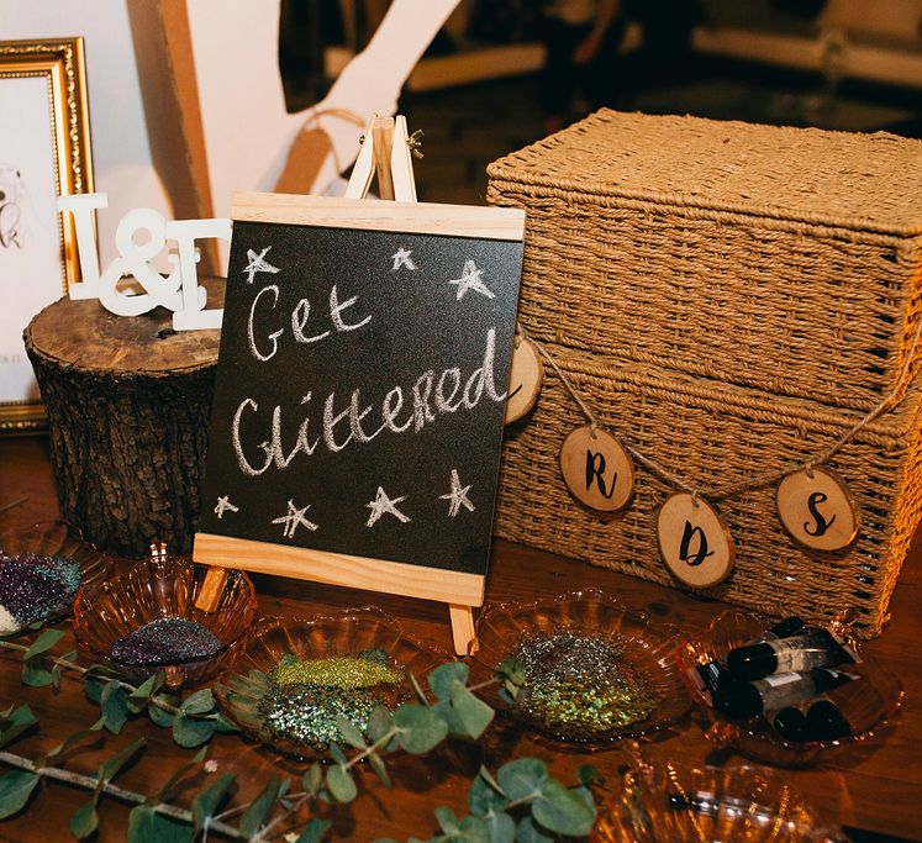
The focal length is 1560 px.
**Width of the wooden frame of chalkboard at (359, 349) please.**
200 millimetres.

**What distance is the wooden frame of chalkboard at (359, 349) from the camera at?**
1093 millimetres.

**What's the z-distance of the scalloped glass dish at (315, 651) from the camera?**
1124 millimetres.

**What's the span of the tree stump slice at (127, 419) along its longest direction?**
198 millimetres.

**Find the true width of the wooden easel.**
204 millimetres.

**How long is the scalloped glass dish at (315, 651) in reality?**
165 millimetres.

